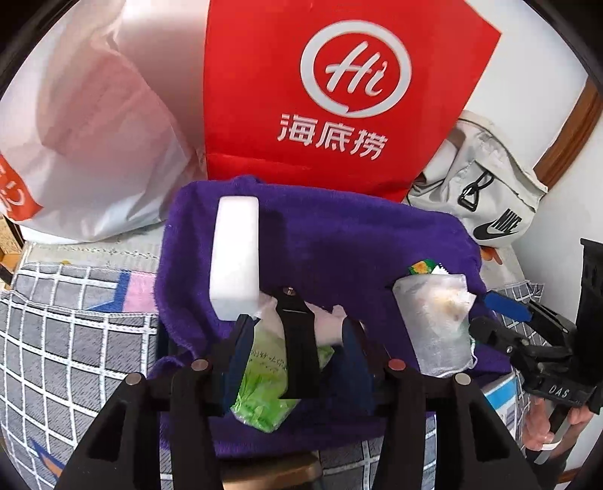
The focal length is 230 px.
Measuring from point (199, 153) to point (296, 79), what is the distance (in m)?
0.13

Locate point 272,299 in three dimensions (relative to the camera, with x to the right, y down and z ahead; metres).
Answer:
(-0.018, 0.026, 0.160)

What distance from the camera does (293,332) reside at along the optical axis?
14.4 cm

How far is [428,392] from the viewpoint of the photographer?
0.06m

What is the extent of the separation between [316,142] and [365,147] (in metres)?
0.04

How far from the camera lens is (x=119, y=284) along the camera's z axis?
0.520 feet

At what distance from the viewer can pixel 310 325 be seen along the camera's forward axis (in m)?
0.15

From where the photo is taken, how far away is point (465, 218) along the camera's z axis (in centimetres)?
25.8

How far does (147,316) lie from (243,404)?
0.339ft

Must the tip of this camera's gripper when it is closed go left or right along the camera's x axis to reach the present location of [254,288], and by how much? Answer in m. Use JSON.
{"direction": "left", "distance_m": 0.025}

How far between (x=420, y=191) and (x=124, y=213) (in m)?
0.35

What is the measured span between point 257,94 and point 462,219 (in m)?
0.29

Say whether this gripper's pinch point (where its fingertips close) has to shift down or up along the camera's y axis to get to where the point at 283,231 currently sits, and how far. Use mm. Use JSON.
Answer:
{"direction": "up", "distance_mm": 63}

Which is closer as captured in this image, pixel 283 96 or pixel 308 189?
pixel 283 96

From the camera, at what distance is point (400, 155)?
0.19 m

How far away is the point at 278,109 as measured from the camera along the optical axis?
15.4 centimetres

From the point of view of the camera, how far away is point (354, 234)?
24.1 cm

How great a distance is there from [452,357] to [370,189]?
7.74 inches

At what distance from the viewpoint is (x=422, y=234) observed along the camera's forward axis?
259 millimetres

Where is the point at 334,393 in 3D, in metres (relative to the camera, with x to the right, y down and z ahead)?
(0.028, 0.101, 0.156)

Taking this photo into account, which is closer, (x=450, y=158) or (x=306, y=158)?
(x=306, y=158)

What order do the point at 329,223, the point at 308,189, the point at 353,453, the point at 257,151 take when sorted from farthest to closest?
the point at 329,223 > the point at 308,189 > the point at 257,151 > the point at 353,453

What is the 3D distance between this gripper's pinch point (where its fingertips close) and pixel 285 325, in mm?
18

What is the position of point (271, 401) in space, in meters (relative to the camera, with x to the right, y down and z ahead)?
(-0.016, 0.086, 0.124)

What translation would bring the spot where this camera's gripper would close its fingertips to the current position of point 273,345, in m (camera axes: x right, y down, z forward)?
(-0.015, 0.018, 0.009)

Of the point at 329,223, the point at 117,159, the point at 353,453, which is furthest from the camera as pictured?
the point at 329,223

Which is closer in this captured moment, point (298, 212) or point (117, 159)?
point (117, 159)
